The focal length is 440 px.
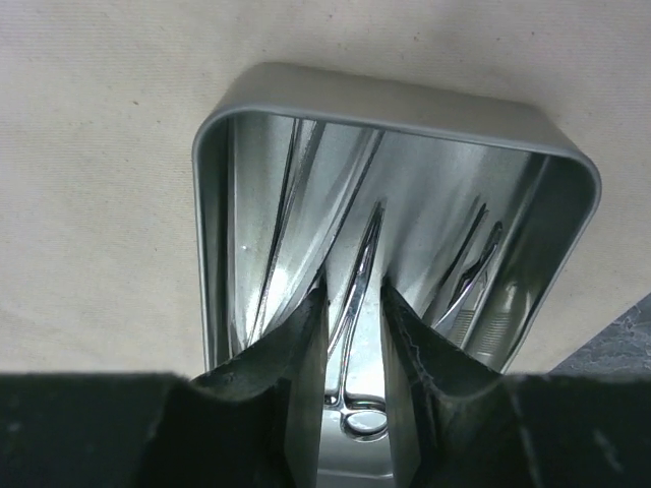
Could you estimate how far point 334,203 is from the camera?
129mm

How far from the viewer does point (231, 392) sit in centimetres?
6.6

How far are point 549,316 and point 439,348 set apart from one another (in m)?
0.081

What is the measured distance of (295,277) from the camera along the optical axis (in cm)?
14.7

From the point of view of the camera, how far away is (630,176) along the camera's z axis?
0.379 ft

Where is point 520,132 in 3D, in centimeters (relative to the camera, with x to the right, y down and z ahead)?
(4.2, -2.4, 9.2)

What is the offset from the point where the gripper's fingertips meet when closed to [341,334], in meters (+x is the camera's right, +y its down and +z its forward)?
(-0.003, 0.017, 0.015)

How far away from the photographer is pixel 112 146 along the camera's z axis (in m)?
0.121

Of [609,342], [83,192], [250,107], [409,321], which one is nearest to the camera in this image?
[250,107]

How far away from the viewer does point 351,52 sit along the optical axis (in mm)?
102

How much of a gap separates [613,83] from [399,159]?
0.181ft

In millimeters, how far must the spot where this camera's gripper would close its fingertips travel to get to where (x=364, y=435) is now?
92

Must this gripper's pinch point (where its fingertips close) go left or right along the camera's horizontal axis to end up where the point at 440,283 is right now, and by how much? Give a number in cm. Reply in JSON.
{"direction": "right", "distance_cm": 2.9}

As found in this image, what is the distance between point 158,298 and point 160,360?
35mm

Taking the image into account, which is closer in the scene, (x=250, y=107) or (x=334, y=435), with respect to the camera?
(x=250, y=107)

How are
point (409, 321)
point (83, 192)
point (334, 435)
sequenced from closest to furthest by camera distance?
point (409, 321), point (83, 192), point (334, 435)

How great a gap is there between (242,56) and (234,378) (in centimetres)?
7.3

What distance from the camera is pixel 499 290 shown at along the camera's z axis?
0.140m

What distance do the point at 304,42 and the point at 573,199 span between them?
0.074 metres

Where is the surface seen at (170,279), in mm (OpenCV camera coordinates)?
(-51, 12, 150)

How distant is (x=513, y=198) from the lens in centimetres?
12.3

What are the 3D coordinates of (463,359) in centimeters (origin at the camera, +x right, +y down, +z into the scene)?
(2.7, 2.2, 8.3)

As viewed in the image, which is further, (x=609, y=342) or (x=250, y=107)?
(x=609, y=342)

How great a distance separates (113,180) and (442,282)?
104mm

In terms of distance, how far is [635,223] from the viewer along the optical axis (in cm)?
12.4

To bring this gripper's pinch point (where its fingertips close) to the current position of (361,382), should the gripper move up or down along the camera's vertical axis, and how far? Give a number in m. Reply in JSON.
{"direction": "down", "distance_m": 0.041}

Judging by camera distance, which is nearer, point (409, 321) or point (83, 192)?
point (409, 321)
